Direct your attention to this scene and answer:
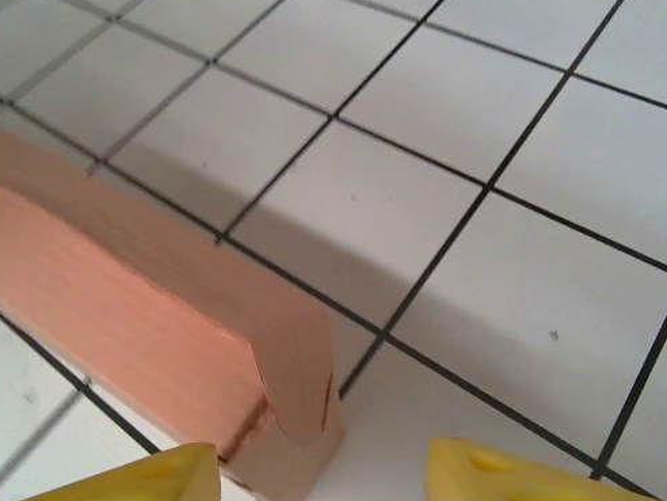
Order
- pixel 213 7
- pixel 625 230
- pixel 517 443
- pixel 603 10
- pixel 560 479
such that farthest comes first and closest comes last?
pixel 213 7 > pixel 603 10 > pixel 625 230 > pixel 517 443 > pixel 560 479

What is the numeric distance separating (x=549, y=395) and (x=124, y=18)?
37.6 centimetres

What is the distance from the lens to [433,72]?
33.3 cm

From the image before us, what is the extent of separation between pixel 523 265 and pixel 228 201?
156 mm

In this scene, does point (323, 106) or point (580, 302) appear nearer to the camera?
point (580, 302)

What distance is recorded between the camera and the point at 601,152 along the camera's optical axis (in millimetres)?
291

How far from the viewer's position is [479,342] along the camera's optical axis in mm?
239

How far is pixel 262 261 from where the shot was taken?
0.270m

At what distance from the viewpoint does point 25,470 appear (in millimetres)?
222

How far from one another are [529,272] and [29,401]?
24.2cm

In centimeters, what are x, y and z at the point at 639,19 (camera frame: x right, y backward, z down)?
(18.9, -34.3, -14.3)

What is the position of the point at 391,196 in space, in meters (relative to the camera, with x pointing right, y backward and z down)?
(0.030, -0.286, -0.028)

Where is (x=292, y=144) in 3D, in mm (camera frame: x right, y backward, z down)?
(-24, -311, -61)

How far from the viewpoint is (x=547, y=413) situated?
221 mm

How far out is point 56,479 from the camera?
219 mm

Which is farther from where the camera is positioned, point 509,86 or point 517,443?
point 509,86

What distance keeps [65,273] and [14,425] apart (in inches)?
4.80

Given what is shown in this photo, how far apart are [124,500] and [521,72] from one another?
32.5 cm

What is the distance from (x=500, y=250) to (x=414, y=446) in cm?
10.4

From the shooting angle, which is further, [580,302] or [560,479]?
[580,302]

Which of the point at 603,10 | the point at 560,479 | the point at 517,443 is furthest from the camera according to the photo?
the point at 603,10

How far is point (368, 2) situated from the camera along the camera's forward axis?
37.7 cm

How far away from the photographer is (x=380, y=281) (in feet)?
0.850
